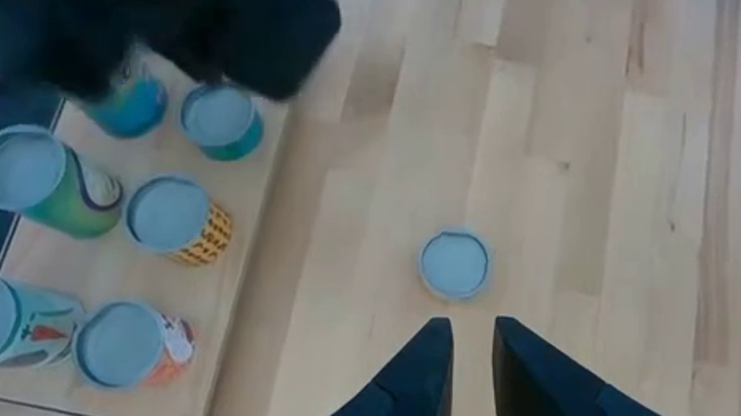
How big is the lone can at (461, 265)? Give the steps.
Actual span ≈ 6.4 cm
Edges: (419, 265), (490, 265)
Apparent span = 490 − 419 = 71 px
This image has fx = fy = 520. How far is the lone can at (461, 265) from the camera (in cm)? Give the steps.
Depth = focal length × actual span / apparent span = 520 × 6.4 / 71 = 46.9 cm
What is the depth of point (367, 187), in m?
0.507
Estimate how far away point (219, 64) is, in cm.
25.8
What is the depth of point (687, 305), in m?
0.496
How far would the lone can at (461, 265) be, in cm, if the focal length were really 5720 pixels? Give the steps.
Depth = focal length × actual span / apparent span = 5720 × 6.4 / 71 = 515.6 cm
